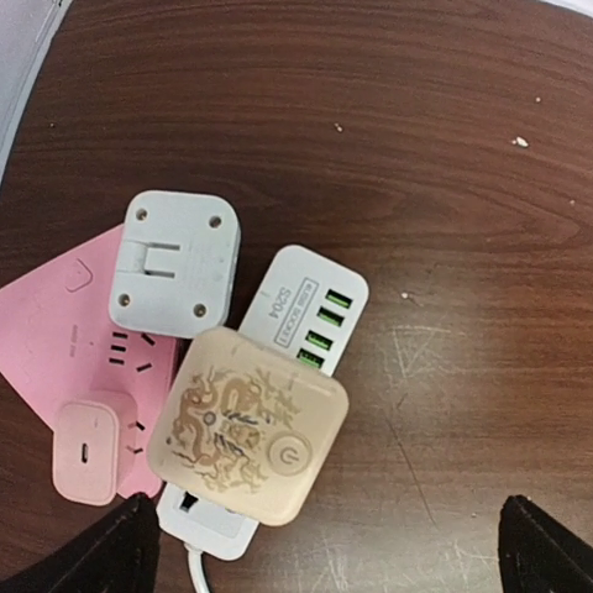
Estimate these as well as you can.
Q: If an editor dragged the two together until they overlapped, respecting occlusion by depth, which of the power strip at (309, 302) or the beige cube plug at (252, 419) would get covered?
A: the power strip
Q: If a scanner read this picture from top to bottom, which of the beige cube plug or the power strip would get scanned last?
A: the beige cube plug
